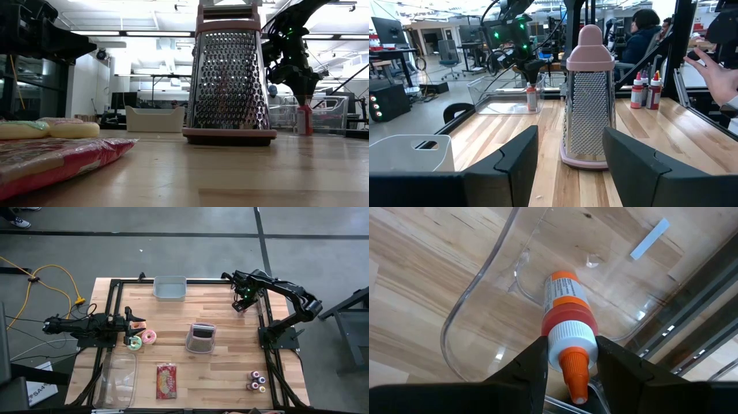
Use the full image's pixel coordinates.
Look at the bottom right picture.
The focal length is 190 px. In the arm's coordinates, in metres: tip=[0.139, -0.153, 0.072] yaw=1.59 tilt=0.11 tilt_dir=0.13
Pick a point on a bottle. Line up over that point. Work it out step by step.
Bottle: at (565, 310)
Where the gripper would land: (575, 342)
Offset right in the picture: about -0.006 m
Offset up in the picture: about 0.017 m
Picture right, in the arm's axes = (cos(yaw), sin(yaw)) = (cos(1.59), sin(1.59)) = (-0.019, 1.000)
Picture up, in the arm's axes = (-sin(yaw), cos(yaw)) = (-1.000, -0.019)
Move = offset right * picture right + offset up * picture up = -0.006 * (-0.019, 1.000) + 0.017 * (-1.000, -0.019) = (-0.017, -0.006) m
Goal = tip + move = (0.139, -0.153) + (-0.017, -0.006) = (0.122, -0.159) m
Distance to move = sqrt((-0.017)^2 + (-0.006)^2) = 0.018 m
Lined up before the move (within 0.02 m)? 0.018 < 0.02, so yes
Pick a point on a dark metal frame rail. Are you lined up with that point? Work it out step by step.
Dark metal frame rail: at (689, 313)
Where the gripper would land: (575, 342)
Offset right in the picture: about 0.123 m
Offset up in the picture: about -0.020 m (as if seen from straight overhead; perspective puts the point's pixel above the landing spot)
Picture right, in the arm's axes = (cos(yaw), sin(yaw)) = (cos(1.59), sin(1.59)) = (-0.019, 1.000)
Picture up, in the arm's axes = (-sin(yaw), cos(yaw)) = (-1.000, -0.019)
Move = offset right * picture right + offset up * picture up = 0.123 * (-0.019, 1.000) + (-0.020) * (-1.000, -0.019) = (0.018, 0.123) m
Goal = tip + move = (0.139, -0.153) + (0.018, 0.123) = (0.157, -0.030) m
Distance to move = sqrt(0.018^2 + 0.123^2) = 0.124 m
Lined up (within 0.02 m)? 0.124 >= 0.02, so no
